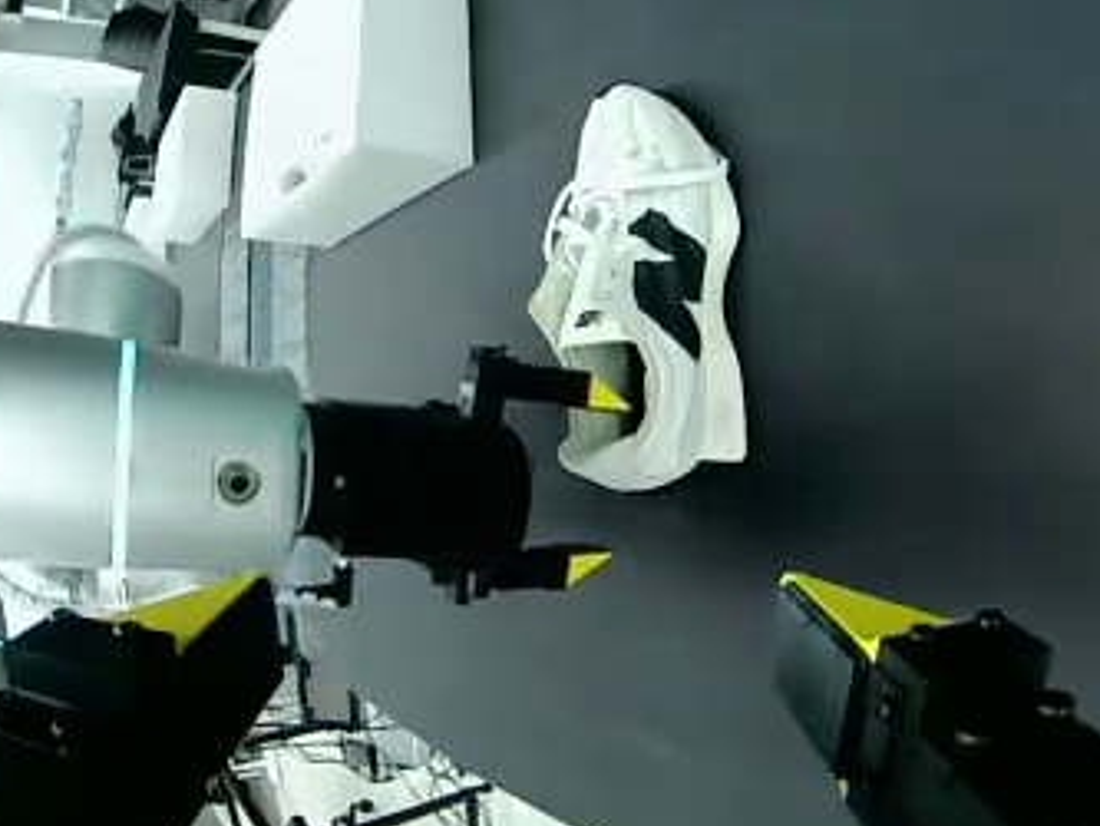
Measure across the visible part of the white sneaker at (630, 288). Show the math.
Real span ~ 12.5 cm
Endpoints: (536, 292), (721, 286)
Apparent span = sqrt((721 - 536)**2 + (292 - 286)**2) = 185 px
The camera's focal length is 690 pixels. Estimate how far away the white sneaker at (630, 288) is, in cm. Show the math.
Depth = focal length * real span / apparent span = 690 * 12.5 / 185 = 46.6 cm
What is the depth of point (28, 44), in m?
3.714
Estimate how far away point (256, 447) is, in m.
0.252
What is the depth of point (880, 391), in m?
0.375
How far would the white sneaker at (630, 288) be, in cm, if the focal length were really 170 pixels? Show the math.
Depth = focal length * real span / apparent span = 170 * 12.5 / 185 = 11.5 cm
